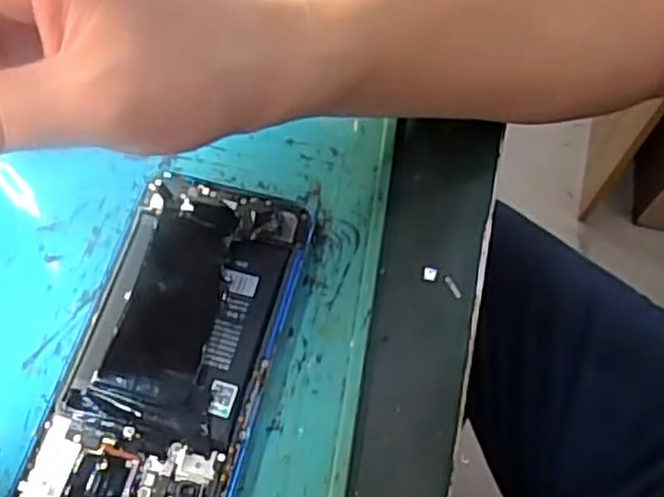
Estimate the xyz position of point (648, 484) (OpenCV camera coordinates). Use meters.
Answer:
(0.203, 0.154, 0.479)

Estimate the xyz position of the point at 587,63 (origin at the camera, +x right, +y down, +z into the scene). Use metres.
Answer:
(0.102, -0.074, 0.310)

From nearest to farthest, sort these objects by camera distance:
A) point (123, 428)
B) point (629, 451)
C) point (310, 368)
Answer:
point (123, 428) → point (310, 368) → point (629, 451)

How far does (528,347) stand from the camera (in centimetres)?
62.0

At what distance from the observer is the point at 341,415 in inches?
10.63

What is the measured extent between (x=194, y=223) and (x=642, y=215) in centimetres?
106.3

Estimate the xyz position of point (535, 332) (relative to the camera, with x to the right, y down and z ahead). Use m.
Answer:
(0.168, 0.072, 0.621)

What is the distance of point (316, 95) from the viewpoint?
24.6 centimetres

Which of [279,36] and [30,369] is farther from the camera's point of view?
[30,369]

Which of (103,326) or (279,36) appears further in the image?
(103,326)

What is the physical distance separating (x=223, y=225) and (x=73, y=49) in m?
0.114

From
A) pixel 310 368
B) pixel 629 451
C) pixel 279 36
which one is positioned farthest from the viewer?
pixel 629 451

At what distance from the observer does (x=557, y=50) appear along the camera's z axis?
0.991 ft

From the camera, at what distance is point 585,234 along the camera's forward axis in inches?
48.33

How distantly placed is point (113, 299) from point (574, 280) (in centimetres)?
44.9

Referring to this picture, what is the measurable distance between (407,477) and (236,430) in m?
0.065

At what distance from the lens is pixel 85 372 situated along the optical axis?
0.858 ft

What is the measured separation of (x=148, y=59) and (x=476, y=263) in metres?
0.167

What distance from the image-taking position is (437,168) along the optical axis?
0.327 m

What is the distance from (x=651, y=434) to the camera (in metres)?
0.512

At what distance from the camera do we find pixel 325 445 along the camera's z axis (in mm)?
264

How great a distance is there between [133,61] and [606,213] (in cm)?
112.9
